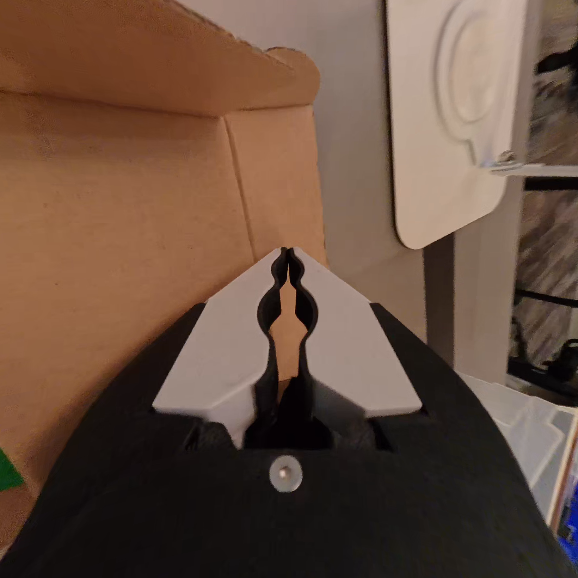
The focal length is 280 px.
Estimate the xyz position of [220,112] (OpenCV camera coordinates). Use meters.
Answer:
(-0.025, -0.064, 0.099)

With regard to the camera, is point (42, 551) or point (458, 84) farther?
point (458, 84)

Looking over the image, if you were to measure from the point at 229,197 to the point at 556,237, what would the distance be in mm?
3830

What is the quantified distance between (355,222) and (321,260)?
0.119ft

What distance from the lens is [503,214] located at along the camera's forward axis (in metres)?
0.296

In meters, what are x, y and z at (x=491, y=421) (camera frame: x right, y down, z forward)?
(0.044, 0.028, 0.063)

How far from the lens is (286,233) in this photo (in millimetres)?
142

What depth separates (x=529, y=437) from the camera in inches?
7.73

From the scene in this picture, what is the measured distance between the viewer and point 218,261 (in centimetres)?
11.6

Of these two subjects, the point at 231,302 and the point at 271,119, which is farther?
the point at 271,119

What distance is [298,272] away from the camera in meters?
0.119

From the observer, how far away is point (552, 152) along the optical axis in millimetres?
2222

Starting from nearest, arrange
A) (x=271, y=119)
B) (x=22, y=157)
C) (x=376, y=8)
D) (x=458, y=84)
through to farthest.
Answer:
(x=22, y=157) → (x=271, y=119) → (x=376, y=8) → (x=458, y=84)

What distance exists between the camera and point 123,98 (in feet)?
0.253

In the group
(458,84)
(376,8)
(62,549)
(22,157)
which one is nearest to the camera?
(62,549)

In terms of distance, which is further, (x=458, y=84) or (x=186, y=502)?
(x=458, y=84)

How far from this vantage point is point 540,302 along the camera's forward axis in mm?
3001

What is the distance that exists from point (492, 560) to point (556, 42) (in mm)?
2996

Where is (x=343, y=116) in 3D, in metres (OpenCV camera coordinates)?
(0.030, -0.097, 0.155)

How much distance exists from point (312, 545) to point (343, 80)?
0.612 feet

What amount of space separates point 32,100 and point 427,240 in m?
0.233

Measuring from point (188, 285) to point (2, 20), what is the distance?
0.255ft

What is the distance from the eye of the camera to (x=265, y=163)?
120mm
